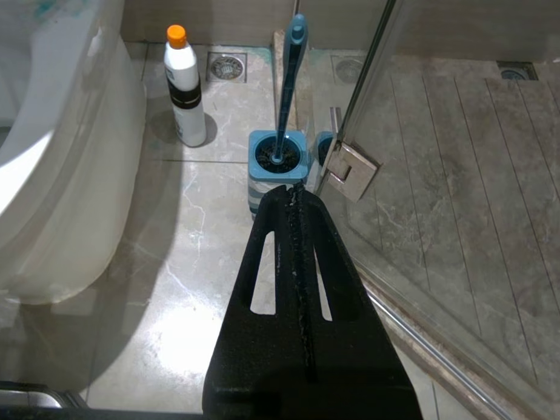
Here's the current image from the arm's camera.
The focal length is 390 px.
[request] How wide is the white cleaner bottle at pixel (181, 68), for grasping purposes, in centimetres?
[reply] ~5 centimetres
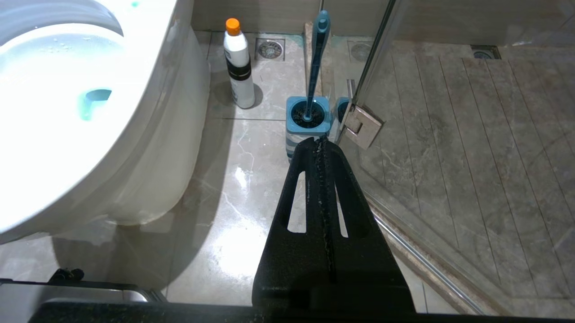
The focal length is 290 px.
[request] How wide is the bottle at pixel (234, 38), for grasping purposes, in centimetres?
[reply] ~6 centimetres
